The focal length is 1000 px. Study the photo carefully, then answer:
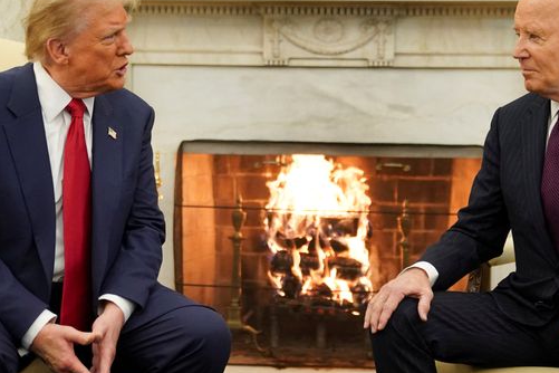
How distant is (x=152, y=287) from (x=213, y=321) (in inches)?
8.4

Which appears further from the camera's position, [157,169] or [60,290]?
[157,169]

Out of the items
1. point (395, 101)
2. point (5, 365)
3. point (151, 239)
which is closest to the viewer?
point (5, 365)

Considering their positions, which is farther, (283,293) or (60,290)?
(283,293)

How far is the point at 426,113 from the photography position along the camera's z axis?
14.7 feet

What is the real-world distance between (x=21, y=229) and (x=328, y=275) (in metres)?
2.38

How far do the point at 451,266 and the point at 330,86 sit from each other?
2.13 meters

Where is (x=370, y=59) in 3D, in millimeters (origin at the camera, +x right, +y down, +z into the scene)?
(409, -567, 4456)

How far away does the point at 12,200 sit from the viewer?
2.35m

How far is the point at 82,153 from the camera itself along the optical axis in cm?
244

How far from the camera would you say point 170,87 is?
4.62 metres

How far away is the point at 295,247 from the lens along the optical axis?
4.56m

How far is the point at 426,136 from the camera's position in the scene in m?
4.50

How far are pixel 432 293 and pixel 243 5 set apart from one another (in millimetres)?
2384

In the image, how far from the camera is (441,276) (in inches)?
97.7

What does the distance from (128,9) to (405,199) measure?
2222mm

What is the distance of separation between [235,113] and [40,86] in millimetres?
2160

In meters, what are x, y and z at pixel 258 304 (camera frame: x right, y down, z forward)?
(-0.10, 0.54, 4.64)

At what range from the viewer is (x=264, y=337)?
4608 mm

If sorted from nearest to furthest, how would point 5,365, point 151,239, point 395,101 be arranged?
point 5,365
point 151,239
point 395,101

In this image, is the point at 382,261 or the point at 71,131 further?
the point at 382,261

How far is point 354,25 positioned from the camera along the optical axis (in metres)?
4.45

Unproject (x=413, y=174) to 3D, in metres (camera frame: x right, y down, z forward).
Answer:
(0.61, -0.05, 4.52)
